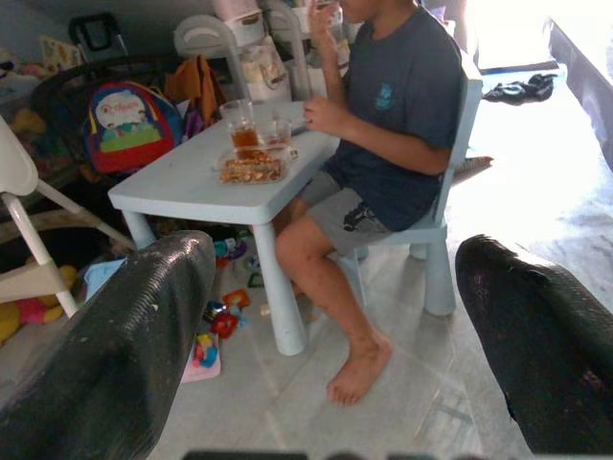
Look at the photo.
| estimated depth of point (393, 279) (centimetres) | 121.6 |
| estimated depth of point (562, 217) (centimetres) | 132.4 |
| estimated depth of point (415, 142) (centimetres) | 79.8 |
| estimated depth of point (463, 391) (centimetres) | 89.2 |
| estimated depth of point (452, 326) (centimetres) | 103.8 |
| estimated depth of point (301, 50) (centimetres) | 158.8 |
